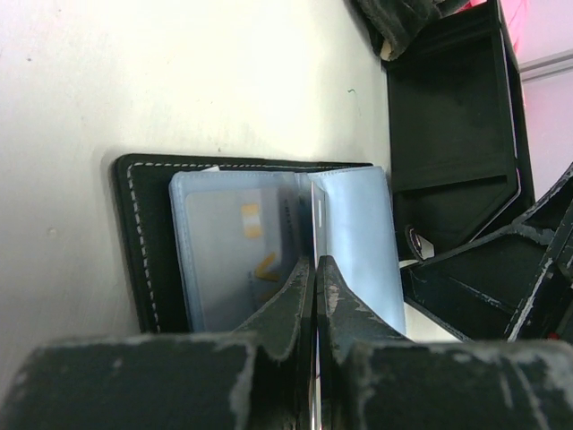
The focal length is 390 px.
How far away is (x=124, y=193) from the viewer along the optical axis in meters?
0.106

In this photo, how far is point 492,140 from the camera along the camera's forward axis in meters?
0.216

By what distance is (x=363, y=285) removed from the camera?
18.1 centimetres

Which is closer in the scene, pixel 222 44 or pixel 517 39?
pixel 222 44

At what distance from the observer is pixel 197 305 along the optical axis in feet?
0.387

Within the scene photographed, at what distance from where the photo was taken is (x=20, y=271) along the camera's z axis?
8.7 cm

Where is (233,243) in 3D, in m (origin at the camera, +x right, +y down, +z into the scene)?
(-0.017, 0.009, 0.131)

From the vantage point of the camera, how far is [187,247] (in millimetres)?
117

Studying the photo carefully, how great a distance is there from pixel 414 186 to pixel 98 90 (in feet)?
0.621

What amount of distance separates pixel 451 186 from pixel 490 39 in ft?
0.309

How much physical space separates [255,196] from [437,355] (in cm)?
11.5

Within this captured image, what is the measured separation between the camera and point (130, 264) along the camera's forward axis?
0.350 feet

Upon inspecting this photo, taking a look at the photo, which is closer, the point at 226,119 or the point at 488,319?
the point at 226,119

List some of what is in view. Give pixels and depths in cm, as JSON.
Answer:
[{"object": "shallow black tray", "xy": [450, 107], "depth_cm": 23.8}, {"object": "card holder", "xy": [138, 233], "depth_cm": 10.9}, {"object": "thin pale card", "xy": [318, 225], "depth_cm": 16.2}]

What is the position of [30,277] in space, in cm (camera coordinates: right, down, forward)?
(-5.5, 1.4, 8.9)

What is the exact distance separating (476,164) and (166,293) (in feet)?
0.620

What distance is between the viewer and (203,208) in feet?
0.405

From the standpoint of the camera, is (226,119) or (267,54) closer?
(226,119)
